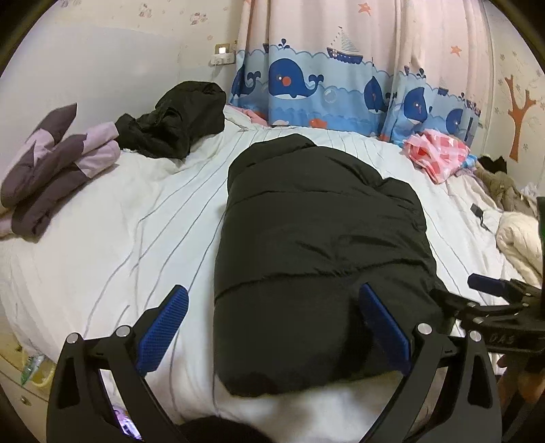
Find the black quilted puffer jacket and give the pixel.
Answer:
(317, 252)

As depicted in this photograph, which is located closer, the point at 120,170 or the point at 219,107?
the point at 120,170

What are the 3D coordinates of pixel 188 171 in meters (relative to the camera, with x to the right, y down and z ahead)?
(-0.286, -0.190, 0.641)

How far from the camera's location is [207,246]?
1.188 ft

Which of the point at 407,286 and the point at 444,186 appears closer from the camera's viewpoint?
the point at 407,286

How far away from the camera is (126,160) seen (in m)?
0.44

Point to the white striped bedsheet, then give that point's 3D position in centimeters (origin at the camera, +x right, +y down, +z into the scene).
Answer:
(112, 232), at (-31.2, 0.8, 31.9)

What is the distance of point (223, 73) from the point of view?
40.23 inches

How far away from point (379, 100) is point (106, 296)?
1441mm

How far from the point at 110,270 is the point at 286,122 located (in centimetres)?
106.2

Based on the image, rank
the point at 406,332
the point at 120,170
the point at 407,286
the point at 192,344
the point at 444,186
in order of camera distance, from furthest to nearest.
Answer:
the point at 444,186, the point at 120,170, the point at 192,344, the point at 407,286, the point at 406,332

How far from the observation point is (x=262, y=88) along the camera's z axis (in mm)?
977

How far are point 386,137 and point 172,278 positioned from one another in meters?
1.18

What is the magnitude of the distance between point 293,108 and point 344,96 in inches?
11.97

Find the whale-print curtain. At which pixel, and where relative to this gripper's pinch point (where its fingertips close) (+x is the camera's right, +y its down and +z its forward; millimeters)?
(327, 89), offset (291, -789, 797)

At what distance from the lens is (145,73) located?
72.9 cm

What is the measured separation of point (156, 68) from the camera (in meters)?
0.79

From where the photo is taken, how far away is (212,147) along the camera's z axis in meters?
0.77

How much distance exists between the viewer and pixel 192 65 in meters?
0.98

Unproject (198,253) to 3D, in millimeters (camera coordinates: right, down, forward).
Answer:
(-131, 44, 346)
